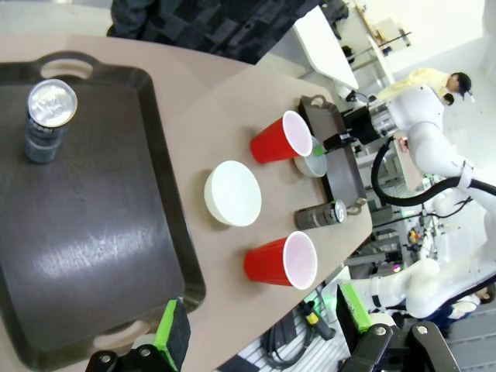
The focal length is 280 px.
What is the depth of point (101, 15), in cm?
117.4
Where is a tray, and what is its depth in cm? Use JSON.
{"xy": [97, 251], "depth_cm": 31.8}
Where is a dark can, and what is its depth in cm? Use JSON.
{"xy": [52, 100], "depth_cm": 21.3}
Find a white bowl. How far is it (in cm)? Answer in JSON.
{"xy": [233, 195], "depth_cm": 45.9}
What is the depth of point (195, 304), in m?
0.384
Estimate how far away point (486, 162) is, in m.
3.051
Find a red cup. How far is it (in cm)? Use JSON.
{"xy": [284, 261], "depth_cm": 42.3}
